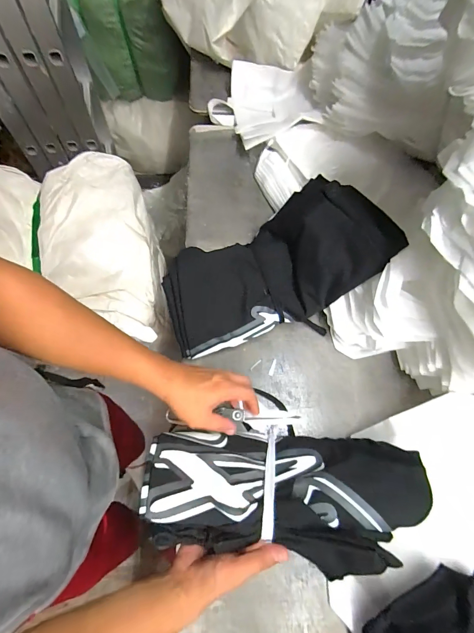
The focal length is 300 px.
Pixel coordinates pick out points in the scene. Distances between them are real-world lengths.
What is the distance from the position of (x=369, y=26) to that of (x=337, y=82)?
101 millimetres

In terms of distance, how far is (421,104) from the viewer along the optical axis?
56.5 centimetres

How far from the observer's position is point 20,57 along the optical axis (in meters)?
0.853

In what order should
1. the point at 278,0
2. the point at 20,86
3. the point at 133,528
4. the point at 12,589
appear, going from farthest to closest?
the point at 20,86 → the point at 133,528 → the point at 278,0 → the point at 12,589

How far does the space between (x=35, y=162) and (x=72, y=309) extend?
114.1cm

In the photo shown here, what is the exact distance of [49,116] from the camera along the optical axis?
1018mm

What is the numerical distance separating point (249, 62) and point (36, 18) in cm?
56.6

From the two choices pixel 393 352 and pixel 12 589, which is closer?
pixel 12 589

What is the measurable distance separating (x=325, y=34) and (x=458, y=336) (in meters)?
0.757

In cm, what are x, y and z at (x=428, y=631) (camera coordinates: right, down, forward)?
(22.7, 37.3, 35.8)

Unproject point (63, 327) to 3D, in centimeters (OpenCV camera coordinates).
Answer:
(-19.4, 1.2, 33.9)

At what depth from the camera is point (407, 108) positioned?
0.591m

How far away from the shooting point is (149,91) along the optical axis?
1.387 m

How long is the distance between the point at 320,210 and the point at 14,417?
20.19 inches

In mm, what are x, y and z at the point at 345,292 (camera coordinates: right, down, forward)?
(191, -43, 531)

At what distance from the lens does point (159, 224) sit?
130.1 cm

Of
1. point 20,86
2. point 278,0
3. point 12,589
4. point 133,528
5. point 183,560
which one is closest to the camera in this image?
point 12,589

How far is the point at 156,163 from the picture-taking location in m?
1.691

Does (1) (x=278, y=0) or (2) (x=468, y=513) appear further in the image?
(1) (x=278, y=0)

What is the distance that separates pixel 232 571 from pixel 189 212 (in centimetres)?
67.5

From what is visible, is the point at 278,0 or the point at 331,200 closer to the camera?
the point at 331,200

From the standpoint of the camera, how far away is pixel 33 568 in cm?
28.6

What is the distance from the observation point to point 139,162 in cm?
168.3
